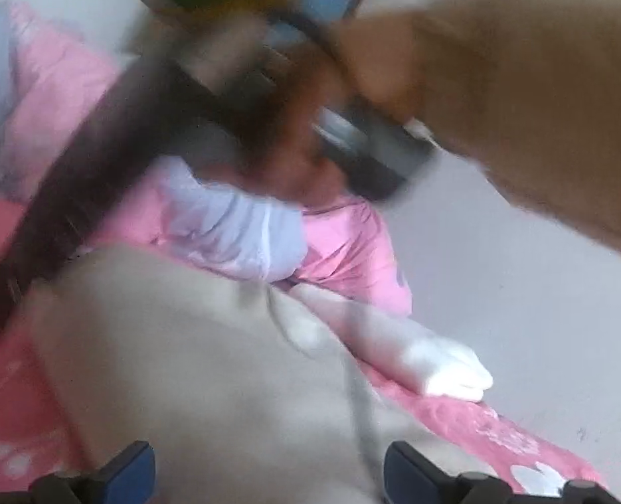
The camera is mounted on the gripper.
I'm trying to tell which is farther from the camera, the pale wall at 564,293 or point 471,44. the pale wall at 564,293
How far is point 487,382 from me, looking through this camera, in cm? 74.7 cm
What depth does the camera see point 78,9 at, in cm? 219.5 cm
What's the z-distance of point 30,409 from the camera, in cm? 20.2 cm
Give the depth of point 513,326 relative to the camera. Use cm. 154.9 cm
